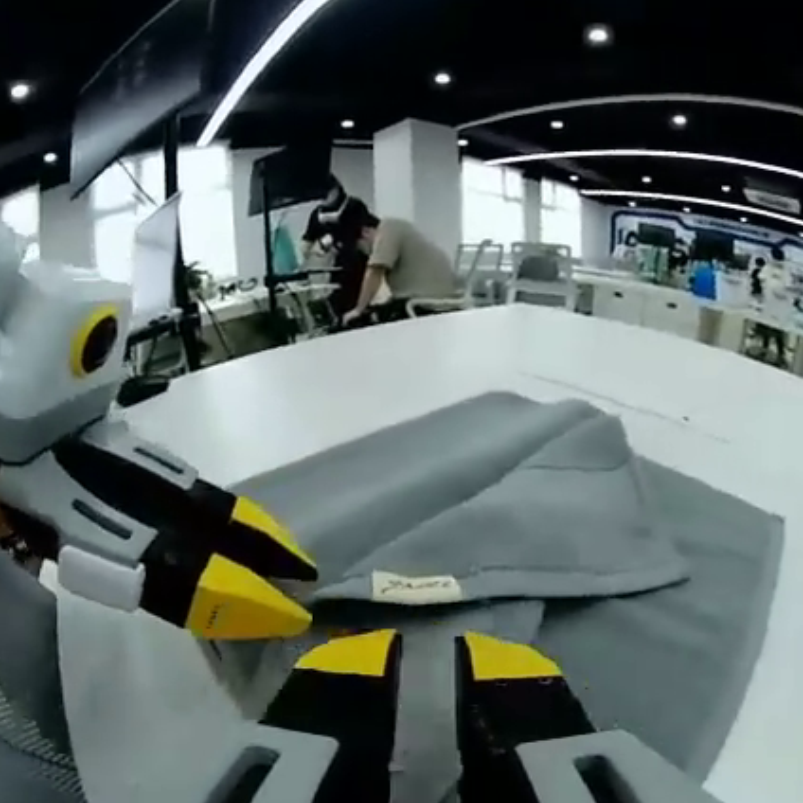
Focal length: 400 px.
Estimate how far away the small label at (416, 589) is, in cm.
18.5
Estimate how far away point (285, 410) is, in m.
0.443
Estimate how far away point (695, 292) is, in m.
2.228
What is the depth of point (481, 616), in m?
0.178
